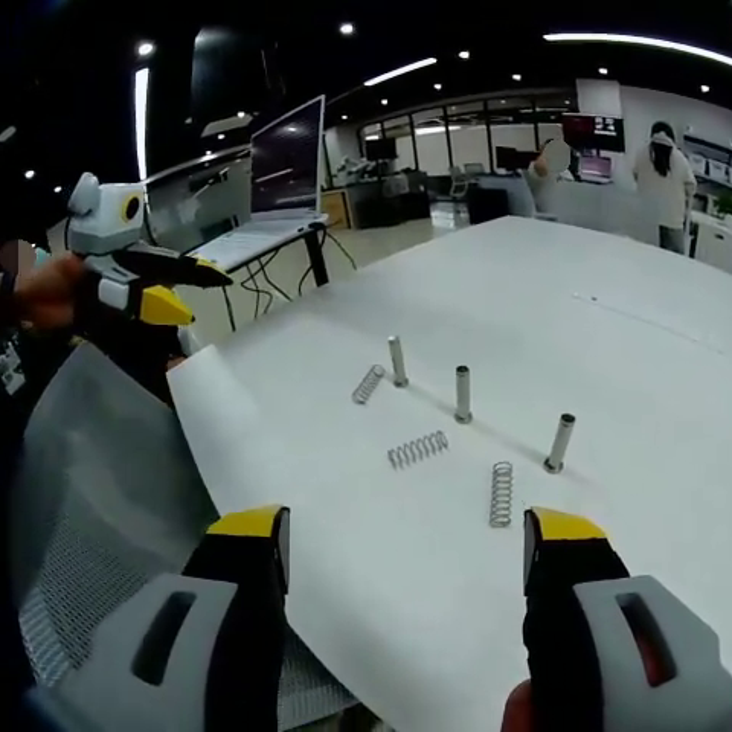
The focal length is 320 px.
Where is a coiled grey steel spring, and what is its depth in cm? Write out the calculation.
Position in the image: (423, 449)
Endpoints: (390, 460), (446, 438)
Span in pixels = sqrt((446 - 390)^2 + (460 - 438)^2) = 60 px
Real span ≈ 5.3 cm
Distance = focal length * real span / span in pixels = 320 * 5.3 / 60 = 28.3 cm
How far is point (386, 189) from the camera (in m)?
4.71
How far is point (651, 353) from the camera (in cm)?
33.4
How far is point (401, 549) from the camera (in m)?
0.21
